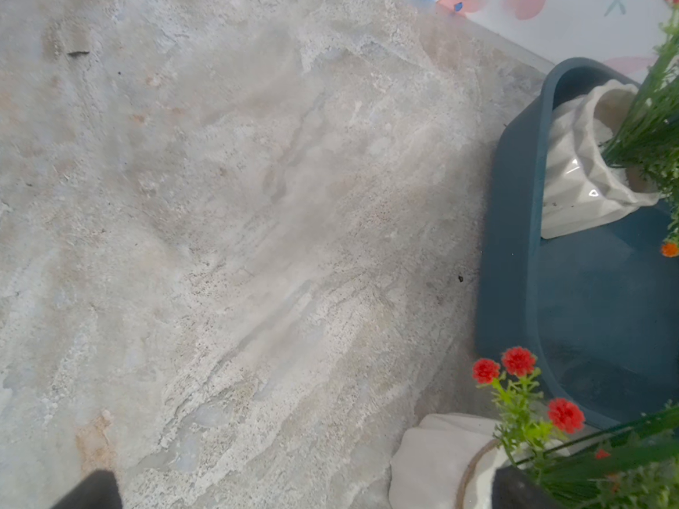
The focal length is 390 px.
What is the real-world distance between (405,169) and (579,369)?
0.21 metres

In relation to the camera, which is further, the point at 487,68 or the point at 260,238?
the point at 487,68

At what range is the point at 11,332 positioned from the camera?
7.94 inches

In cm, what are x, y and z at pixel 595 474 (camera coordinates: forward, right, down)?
(16.4, 10.2, 8.3)

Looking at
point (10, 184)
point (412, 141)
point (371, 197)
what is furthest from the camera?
point (412, 141)

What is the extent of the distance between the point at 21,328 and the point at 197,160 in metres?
0.14

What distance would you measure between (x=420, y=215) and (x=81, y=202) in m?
0.24

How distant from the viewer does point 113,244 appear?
231mm

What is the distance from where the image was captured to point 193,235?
0.25 meters

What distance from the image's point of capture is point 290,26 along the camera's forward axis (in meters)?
0.32

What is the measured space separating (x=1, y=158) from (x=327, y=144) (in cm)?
21.2

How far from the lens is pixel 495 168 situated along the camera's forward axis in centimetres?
33.8

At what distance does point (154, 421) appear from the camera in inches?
8.55

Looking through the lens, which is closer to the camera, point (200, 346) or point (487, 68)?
point (200, 346)

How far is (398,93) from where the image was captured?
339mm

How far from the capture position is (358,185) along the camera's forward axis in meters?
0.30

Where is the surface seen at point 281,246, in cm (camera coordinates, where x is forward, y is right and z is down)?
(27.0, -4.1, -0.5)

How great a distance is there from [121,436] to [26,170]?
0.16 metres

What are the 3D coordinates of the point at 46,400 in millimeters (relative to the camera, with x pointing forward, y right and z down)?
(201, -162, 76)

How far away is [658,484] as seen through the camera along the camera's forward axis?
0.450 feet

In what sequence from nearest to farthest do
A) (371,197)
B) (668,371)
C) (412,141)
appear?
(371,197), (412,141), (668,371)

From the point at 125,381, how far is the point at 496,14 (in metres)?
0.45

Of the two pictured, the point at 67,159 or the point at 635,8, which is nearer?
the point at 67,159
